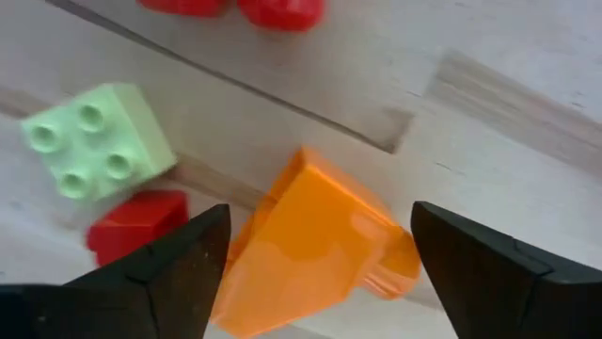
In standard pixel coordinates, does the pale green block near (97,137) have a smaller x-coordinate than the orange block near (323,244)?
Yes
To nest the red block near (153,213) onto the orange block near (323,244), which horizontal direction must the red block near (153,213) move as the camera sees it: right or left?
Right
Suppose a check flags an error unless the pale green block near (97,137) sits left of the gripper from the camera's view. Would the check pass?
Yes
